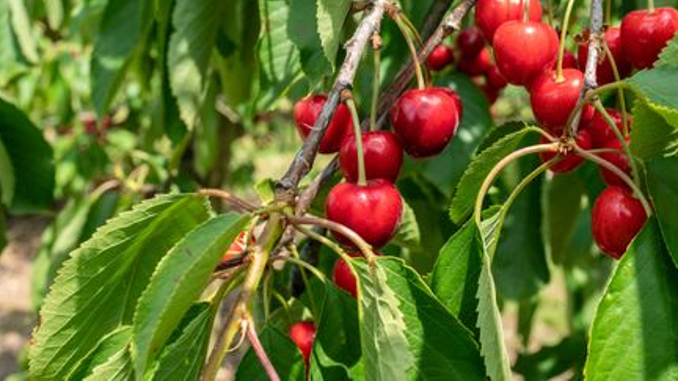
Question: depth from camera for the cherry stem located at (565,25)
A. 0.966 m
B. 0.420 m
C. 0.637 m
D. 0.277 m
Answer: B. 0.420 m

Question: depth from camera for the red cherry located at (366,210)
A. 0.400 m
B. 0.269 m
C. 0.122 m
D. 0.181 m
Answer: A. 0.400 m

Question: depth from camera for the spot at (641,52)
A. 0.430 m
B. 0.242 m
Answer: A. 0.430 m

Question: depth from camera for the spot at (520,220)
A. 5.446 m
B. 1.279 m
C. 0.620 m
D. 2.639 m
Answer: C. 0.620 m

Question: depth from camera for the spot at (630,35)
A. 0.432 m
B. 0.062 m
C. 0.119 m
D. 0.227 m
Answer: A. 0.432 m

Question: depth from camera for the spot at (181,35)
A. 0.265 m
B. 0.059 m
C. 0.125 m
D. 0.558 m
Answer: D. 0.558 m

